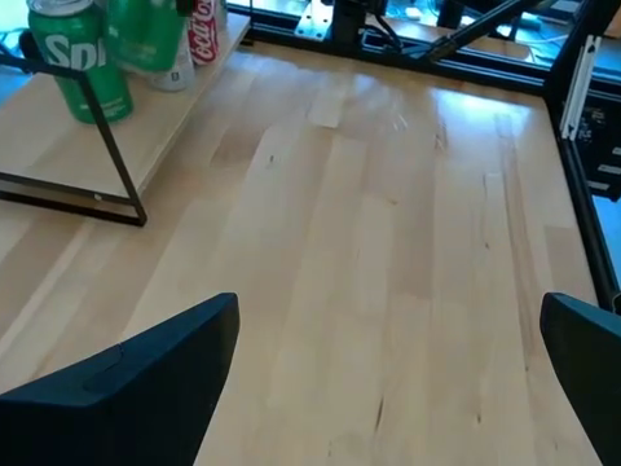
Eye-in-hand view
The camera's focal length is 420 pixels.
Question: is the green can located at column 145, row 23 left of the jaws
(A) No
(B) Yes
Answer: B

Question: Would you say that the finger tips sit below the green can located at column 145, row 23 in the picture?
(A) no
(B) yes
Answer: B

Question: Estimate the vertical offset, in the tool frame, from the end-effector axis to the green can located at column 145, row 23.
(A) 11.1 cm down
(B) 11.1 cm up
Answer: B

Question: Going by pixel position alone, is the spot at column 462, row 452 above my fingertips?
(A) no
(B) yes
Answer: A

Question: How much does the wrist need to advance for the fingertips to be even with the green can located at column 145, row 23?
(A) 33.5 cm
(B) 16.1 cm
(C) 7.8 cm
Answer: A

